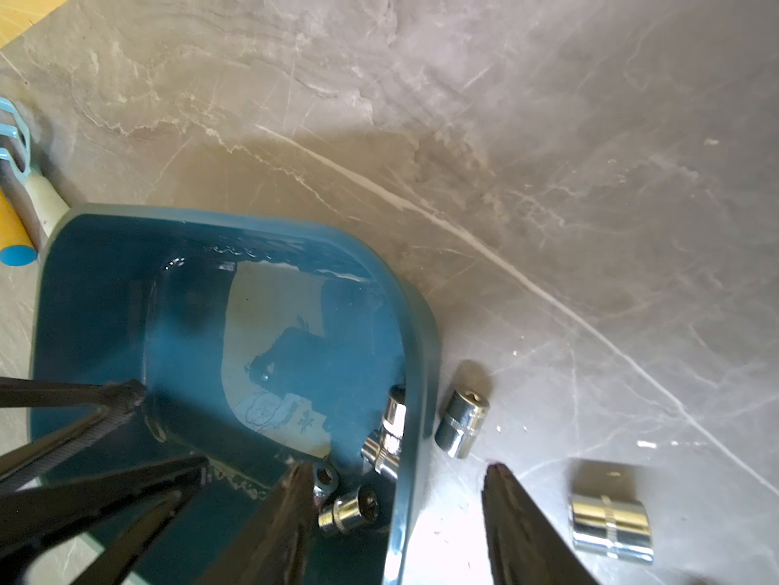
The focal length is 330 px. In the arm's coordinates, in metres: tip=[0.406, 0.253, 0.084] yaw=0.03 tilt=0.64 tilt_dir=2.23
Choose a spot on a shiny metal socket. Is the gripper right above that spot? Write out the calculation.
Shiny metal socket: pixel (468, 407)
Spot straight below the gripper: (404, 466)
Error right in the image: about 0.010 m
Error up in the image: about 0.007 m
Image right, in the arm's axes = (cos(yaw), sin(yaw)) = (cos(0.03), sin(0.03)) = (1.000, 0.030)
Image up, in the arm's axes = (-sin(yaw), cos(yaw)) = (-0.030, 1.000)
Move = error right * image right + error up * image up = 0.010 * (1.000, 0.030) + 0.007 * (-0.030, 1.000) = (0.010, 0.007) m
Goal = tip + move = (0.406, 0.253) + (0.010, 0.007) = (0.416, 0.260) m
Distance to move = sqrt(0.010^2 + 0.007^2) = 0.012 m
Lined up (within 0.02 m)? 0.012 < 0.02, so yes
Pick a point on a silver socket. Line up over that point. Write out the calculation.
Silver socket: pixel (351, 513)
Spot straight below the gripper: (404, 466)
Error right in the image: about -0.051 m
Error up in the image: about -0.052 m
Image right, in the arm's axes = (cos(yaw), sin(yaw)) = (cos(0.03), sin(0.03)) = (1.000, 0.030)
Image up, in the arm's axes = (-sin(yaw), cos(yaw)) = (-0.030, 1.000)
Move = error right * image right + error up * image up = -0.051 * (1.000, 0.030) + (-0.052) * (-0.030, 1.000) = (-0.049, -0.054) m
Goal = tip + move = (0.406, 0.253) + (-0.049, -0.054) = (0.357, 0.199) m
Distance to move = sqrt((-0.049)^2 + (-0.054)^2) = 0.073 m
Lined up already (within 0.02 m)? 0.073 >= 0.02, so no
